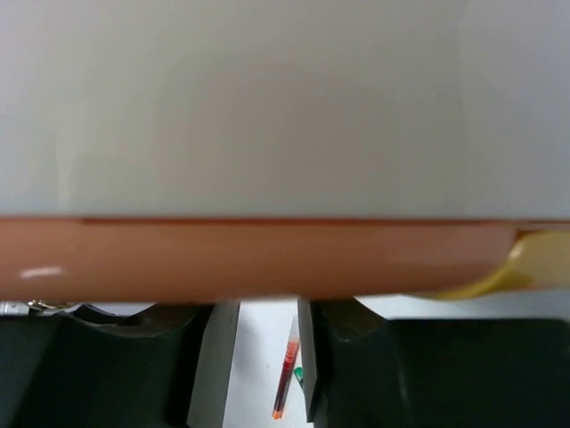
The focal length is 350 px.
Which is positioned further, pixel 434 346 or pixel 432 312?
pixel 432 312

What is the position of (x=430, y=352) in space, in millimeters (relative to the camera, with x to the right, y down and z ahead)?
(13, 12, 32)

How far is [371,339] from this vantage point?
0.136 feet

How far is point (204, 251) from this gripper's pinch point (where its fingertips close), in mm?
86

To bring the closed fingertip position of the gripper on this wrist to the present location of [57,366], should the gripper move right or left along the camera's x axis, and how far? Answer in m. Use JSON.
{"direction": "left", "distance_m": 0.016}

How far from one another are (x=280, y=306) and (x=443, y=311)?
8.43 inches

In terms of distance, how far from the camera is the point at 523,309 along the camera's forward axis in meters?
0.185

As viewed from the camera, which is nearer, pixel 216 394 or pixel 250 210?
pixel 250 210

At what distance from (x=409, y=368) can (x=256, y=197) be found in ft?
0.136

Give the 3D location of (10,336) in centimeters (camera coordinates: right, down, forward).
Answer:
(-2.6, 1.1, 3.3)

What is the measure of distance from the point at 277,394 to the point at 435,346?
425 millimetres

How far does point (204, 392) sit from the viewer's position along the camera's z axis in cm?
8.1

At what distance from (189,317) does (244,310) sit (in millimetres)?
429

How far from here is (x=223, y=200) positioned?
0.065m

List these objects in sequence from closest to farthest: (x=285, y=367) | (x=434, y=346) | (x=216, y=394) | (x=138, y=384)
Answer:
1. (x=434, y=346)
2. (x=138, y=384)
3. (x=216, y=394)
4. (x=285, y=367)

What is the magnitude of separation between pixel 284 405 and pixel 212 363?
35.7 centimetres

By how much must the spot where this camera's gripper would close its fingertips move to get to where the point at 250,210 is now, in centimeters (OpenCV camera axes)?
(0.0, -1.8, -8.3)

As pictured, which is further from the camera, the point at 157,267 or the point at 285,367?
the point at 285,367

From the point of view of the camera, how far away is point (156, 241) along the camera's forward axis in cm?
6.4

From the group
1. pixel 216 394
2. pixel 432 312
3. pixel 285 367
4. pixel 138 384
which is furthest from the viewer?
pixel 285 367

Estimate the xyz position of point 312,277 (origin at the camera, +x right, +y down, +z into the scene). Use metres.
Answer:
(0.005, 0.011, 0.068)

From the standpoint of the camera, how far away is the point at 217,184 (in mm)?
65

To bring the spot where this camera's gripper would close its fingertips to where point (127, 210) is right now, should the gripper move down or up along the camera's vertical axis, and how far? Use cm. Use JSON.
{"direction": "up", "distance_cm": 1.8}

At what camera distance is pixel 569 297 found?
0.550 feet

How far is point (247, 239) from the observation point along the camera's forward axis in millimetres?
65

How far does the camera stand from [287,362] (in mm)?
385

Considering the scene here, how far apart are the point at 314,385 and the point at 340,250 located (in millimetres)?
40
